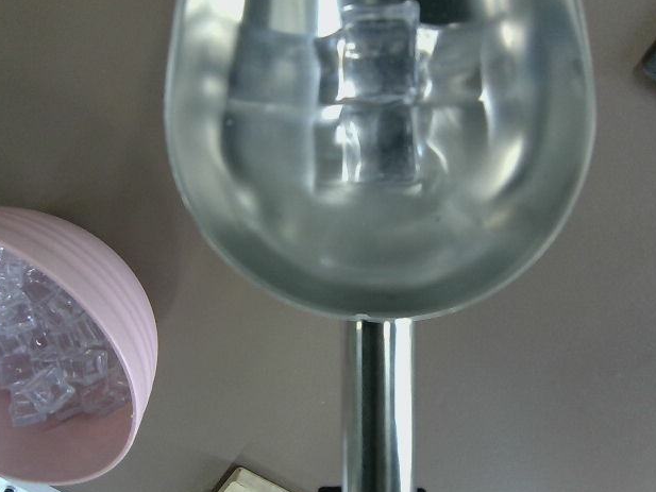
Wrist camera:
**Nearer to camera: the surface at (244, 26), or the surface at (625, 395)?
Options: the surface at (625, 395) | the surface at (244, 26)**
the surface at (244, 26)

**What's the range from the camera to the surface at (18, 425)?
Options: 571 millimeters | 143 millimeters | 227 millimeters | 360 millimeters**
360 millimeters

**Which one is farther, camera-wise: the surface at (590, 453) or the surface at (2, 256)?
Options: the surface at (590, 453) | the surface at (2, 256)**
the surface at (590, 453)

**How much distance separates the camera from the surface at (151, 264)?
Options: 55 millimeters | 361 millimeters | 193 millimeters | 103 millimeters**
361 millimeters

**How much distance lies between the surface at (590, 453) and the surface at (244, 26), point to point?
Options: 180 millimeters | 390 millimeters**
390 millimeters

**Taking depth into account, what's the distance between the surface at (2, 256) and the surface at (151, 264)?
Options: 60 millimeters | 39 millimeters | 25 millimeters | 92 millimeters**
92 millimeters

